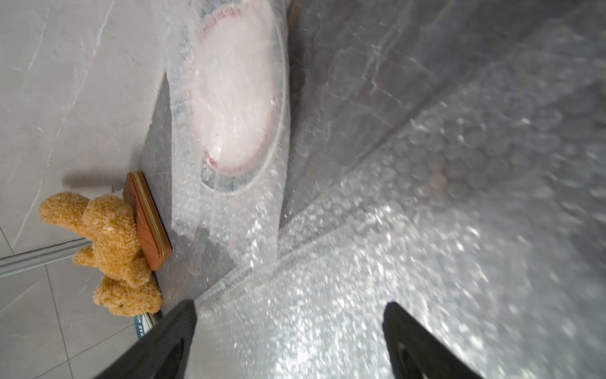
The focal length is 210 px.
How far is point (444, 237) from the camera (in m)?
0.14
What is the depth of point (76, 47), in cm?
29.0
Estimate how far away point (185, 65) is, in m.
0.25
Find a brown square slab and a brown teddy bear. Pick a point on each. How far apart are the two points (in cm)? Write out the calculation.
Brown square slab: at (147, 219), depth ≈ 42.5 cm
Brown teddy bear: at (107, 249), depth ≈ 45.1 cm
Gap across the image ≈ 12.0 cm
Depth gap = 45.1 − 42.5 = 2.6 cm
Straight-line distance = √(gap across the image² + depth gap²) = √(12.0² + 2.6²) = 12.3 cm
